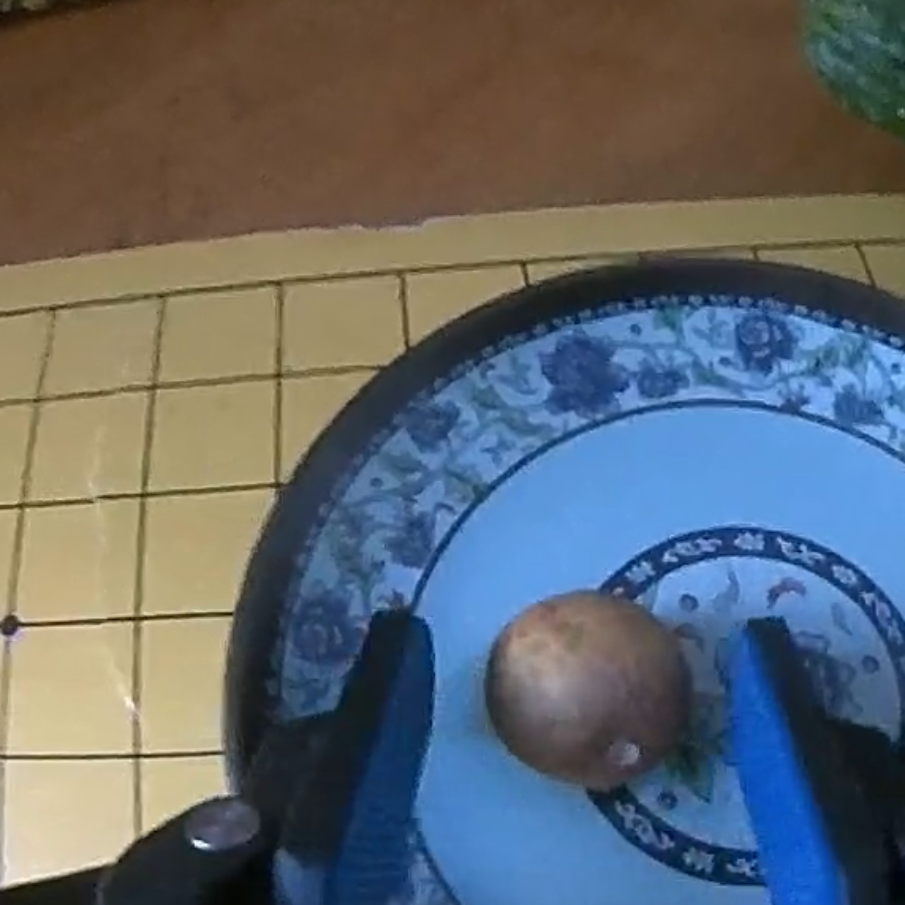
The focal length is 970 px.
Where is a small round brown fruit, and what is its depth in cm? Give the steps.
Position in the image: (590, 685)
Edge pixels: (491, 655), (686, 721)
Size in the image = √((686 − 491)² + (721 − 655)²) = 206 px
Actual size ≈ 2.6 cm
Depth = focal length × actual size / size in the image = 970 × 2.6 / 206 = 12.2 cm
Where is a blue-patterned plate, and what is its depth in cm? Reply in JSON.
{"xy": [722, 443], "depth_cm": 16.2}
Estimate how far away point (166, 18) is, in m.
0.24
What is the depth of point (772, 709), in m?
0.10
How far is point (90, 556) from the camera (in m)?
0.14
